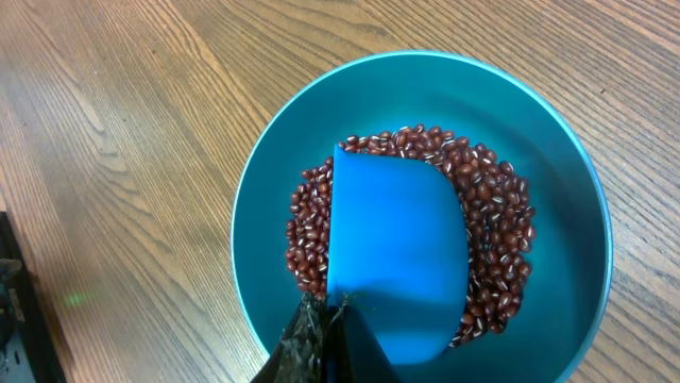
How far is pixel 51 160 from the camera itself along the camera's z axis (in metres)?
0.441

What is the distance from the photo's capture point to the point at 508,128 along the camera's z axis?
16.6 centimetres

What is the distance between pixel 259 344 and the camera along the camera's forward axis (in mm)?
167

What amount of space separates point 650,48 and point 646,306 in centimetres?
15.1

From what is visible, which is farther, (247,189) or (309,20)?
(309,20)

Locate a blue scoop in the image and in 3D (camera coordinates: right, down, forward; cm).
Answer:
(398, 255), at (1.9, 2.1, 10.8)

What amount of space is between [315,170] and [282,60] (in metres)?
0.146

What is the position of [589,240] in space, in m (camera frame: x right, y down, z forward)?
(0.099, 0.020, 0.133)

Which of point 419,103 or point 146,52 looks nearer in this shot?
point 419,103

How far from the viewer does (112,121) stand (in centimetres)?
39.9

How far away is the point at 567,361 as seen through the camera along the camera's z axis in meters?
0.122

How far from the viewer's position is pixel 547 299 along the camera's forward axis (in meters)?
0.158

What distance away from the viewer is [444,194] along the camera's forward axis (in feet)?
0.424

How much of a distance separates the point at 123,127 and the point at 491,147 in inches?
15.27

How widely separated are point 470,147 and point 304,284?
0.124m

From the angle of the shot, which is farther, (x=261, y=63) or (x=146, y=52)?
(x=146, y=52)

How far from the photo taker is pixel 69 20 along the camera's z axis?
1.517 ft

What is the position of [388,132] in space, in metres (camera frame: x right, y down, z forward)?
(0.032, -0.035, 0.212)
